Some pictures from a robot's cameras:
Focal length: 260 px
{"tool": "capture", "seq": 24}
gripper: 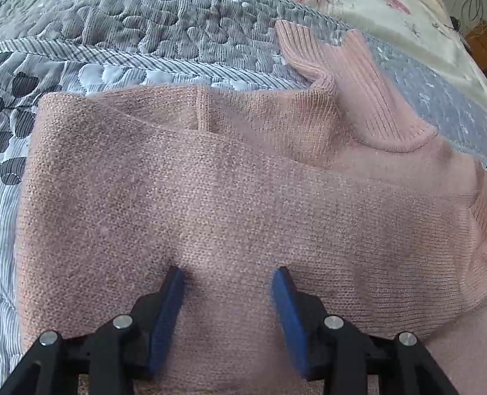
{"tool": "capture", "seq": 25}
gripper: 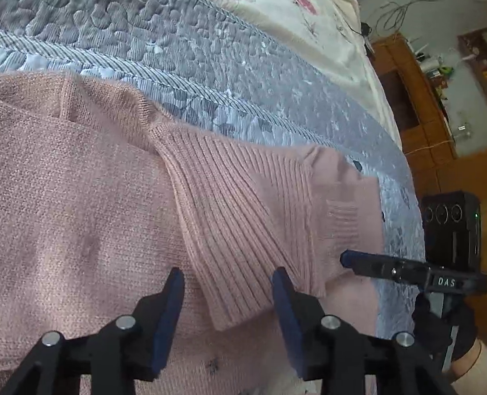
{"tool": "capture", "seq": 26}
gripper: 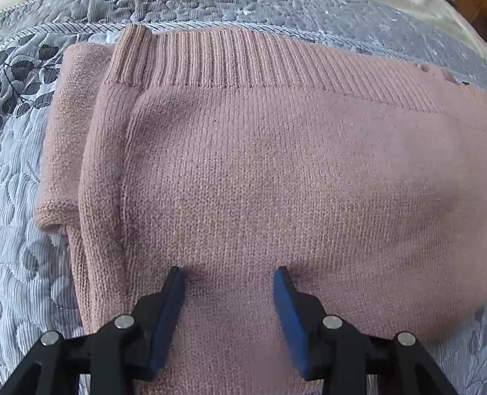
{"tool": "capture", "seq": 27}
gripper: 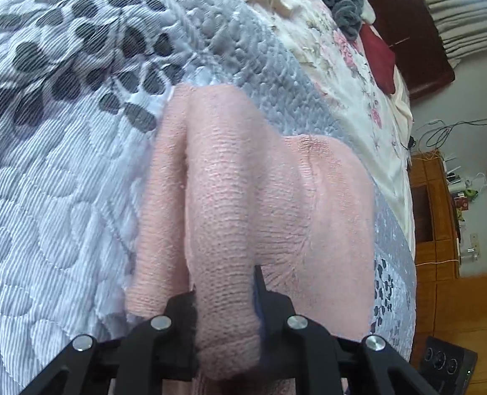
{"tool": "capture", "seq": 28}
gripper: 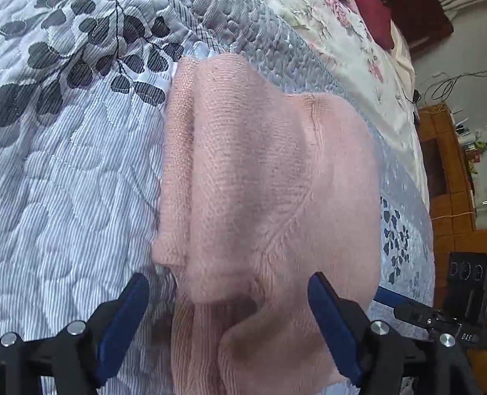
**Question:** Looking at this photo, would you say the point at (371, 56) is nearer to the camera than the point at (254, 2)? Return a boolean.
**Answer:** False

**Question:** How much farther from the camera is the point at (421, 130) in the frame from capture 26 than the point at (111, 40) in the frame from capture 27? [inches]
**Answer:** 1.9

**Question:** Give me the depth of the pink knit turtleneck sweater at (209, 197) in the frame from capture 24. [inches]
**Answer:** 5.2

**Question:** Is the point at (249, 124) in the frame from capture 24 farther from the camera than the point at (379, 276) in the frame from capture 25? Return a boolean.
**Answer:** False

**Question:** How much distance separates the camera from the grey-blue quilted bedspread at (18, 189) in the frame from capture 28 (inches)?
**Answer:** 3.8

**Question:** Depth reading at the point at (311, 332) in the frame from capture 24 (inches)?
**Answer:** 3.0

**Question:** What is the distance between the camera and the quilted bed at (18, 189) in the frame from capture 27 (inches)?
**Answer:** 3.5

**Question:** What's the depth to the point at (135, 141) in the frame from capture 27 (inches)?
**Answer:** 5.9

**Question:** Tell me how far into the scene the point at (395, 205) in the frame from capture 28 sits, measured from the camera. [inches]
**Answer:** 20.4

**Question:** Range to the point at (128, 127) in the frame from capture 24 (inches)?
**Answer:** 5.1

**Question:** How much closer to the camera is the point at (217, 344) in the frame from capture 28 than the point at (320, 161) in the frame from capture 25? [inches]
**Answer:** 8.0

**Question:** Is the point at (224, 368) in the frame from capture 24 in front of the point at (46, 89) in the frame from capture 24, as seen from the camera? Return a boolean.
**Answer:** True

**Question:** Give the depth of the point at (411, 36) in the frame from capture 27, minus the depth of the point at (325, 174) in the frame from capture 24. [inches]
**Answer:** 38.6

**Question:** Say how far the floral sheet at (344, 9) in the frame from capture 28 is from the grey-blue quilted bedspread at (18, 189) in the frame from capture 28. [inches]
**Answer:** 38.8

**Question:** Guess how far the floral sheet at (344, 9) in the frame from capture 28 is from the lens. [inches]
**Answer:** 26.2

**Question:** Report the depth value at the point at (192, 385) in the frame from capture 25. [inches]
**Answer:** 5.4

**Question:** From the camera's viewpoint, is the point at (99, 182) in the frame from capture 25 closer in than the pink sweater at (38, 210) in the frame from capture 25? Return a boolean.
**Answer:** False

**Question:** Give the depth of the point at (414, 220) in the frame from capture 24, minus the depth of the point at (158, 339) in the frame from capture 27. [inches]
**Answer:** 4.3

